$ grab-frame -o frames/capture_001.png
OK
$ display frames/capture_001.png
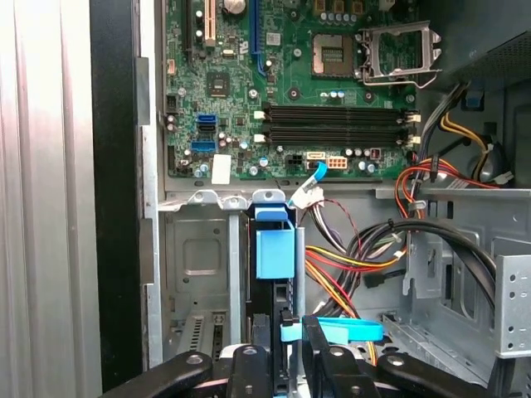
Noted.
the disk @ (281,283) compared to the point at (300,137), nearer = The disk @ (281,283)
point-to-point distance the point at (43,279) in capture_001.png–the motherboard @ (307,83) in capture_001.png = 32 centimetres
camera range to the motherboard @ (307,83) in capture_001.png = 31 centimetres
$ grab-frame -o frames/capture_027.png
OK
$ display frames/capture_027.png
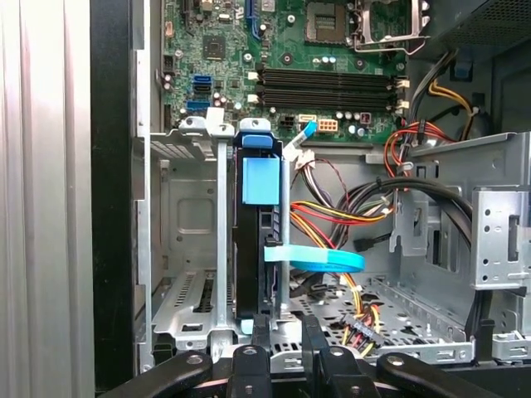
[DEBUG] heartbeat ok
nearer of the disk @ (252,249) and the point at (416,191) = The disk @ (252,249)
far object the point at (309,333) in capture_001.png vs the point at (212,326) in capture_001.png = The point at (212,326) in capture_001.png
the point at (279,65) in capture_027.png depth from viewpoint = 32 centimetres
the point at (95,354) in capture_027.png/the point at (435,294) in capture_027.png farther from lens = The point at (435,294) in capture_027.png
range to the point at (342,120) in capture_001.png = 31 centimetres
